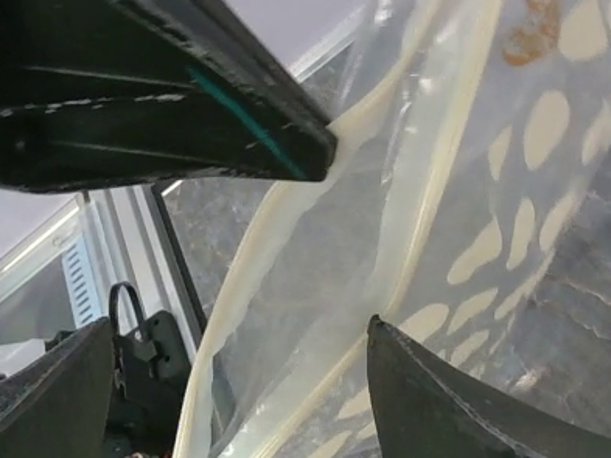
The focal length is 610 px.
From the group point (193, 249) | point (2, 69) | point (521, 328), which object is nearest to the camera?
point (2, 69)

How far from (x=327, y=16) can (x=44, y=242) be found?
412 millimetres

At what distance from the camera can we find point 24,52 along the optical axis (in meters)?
0.13

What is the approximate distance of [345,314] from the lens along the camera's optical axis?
0.528 feet

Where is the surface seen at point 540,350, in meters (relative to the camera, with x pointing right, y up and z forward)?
(0.154, -0.080, 0.411)

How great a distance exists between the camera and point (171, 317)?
56.2 centimetres

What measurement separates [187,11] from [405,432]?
9.3 centimetres

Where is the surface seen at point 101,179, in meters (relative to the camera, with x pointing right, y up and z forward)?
(-0.050, 0.012, 0.144)

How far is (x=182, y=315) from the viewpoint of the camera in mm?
561

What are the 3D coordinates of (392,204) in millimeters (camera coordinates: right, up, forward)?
(21, 6, 149)

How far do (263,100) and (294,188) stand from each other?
0.096 feet

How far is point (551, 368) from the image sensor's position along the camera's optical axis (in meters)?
0.40

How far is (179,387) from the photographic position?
516 mm

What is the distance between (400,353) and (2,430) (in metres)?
0.07

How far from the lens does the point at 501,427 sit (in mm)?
84

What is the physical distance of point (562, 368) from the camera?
1.317 feet

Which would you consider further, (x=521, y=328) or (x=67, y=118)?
(x=521, y=328)

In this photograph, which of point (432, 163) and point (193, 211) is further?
point (193, 211)

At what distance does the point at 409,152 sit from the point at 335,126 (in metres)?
0.02

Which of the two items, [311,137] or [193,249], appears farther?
[193,249]

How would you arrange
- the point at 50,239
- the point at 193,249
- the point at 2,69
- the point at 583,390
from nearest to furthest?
the point at 2,69, the point at 583,390, the point at 193,249, the point at 50,239

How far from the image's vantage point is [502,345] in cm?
42.4

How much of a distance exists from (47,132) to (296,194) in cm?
6.3
